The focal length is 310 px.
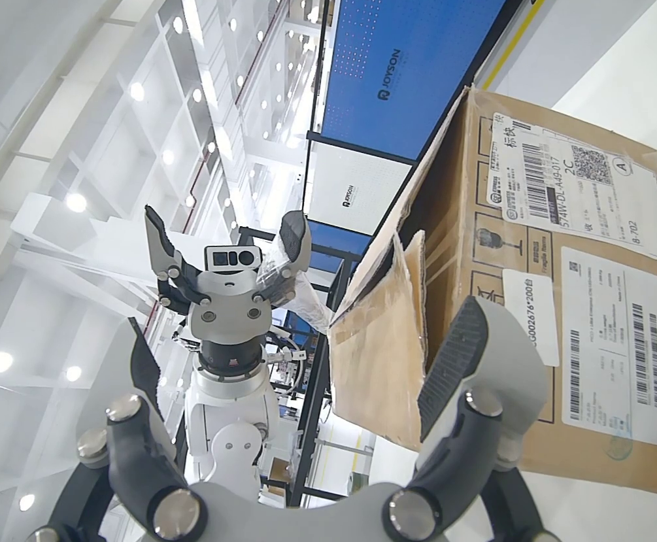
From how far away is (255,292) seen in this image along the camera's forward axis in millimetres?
261

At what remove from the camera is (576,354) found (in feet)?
0.528

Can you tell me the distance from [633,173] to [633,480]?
7.21 inches

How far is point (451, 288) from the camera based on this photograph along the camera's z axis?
17.3cm

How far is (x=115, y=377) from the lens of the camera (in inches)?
3.25

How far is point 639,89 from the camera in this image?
26.8 centimetres

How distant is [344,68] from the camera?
2.178 m

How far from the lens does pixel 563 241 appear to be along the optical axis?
18.1 centimetres

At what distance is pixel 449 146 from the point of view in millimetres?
221

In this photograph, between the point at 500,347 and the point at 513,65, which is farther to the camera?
the point at 513,65

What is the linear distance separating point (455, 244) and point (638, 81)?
270mm

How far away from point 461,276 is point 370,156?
2.754 m

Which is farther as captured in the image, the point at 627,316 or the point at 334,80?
the point at 334,80

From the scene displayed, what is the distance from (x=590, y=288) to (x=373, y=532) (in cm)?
17.9

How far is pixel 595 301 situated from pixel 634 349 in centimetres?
3.1

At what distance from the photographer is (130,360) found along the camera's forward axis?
0.087 metres

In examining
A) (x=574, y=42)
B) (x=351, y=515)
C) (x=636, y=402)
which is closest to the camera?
(x=351, y=515)

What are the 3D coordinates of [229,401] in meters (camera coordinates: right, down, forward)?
(-0.092, 0.121, 0.282)

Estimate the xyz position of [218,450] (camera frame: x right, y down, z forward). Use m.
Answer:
(-0.103, 0.168, 0.282)

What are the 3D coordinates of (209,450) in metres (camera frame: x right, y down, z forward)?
(-0.115, 0.173, 0.290)

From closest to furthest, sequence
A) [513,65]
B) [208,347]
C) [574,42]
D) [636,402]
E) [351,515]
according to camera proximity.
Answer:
[351,515], [636,402], [208,347], [574,42], [513,65]

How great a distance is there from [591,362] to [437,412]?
0.131m

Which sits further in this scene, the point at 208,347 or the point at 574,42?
the point at 574,42
